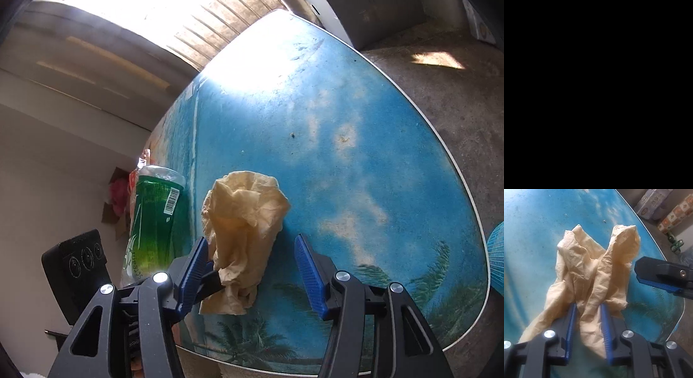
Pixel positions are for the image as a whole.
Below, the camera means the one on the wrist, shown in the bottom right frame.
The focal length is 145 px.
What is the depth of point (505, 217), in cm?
12.8
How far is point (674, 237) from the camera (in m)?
1.438
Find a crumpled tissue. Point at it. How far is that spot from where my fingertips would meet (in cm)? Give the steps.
Where the fingertips would meet: pixel (588, 310), depth ≈ 13.1 cm
Crumpled tissue: pixel (594, 273), depth ≈ 11.3 cm
Ahead = object depth - fingertip depth = 11.3 - 13.1 = -1.8 cm
Right of the fingertips ≈ 0.4 cm
Down from the fingertips ≈ -3.4 cm
Distance = √(ahead² + right² + down²) = √((-1.8)² + 0.4² + (-3.4)²) = 3.9 cm
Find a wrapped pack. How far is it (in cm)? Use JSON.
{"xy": [657, 193], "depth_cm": 107.1}
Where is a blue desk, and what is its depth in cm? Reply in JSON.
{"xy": [531, 216], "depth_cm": 14.5}
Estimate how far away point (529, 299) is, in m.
0.109
